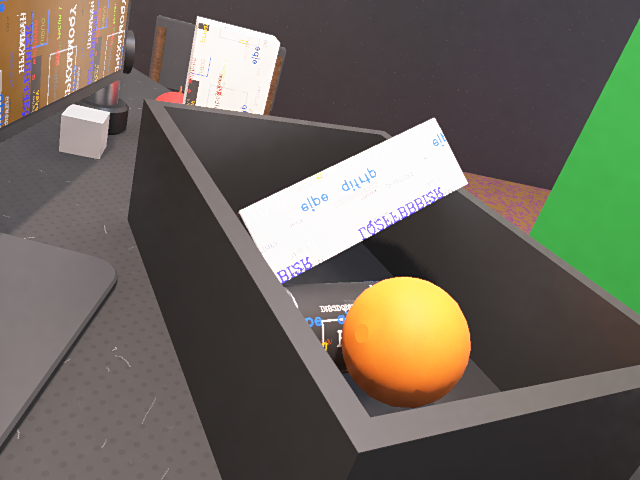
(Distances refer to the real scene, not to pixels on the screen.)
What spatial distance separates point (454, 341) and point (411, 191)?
13.2cm

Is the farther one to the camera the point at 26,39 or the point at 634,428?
the point at 26,39

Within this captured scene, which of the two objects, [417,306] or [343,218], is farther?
[343,218]

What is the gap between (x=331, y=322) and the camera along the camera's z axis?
1.203 feet

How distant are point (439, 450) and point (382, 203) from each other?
0.208 m

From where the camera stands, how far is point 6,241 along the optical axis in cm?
42.9

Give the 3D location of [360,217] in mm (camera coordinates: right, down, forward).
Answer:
(29, -16, 393)

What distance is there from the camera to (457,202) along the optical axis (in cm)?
49.4

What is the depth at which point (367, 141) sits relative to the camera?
589mm

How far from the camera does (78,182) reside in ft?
1.856

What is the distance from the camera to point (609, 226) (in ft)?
5.849

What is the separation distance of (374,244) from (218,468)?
1.092 feet

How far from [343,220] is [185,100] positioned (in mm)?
351

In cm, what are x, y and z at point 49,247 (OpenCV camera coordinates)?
(-21.5, 0.6, 43.8)

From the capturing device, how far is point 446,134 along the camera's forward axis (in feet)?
13.543

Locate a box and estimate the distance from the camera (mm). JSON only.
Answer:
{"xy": [352, 200], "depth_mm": 392}

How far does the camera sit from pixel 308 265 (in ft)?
1.238

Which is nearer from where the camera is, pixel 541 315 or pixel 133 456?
pixel 133 456
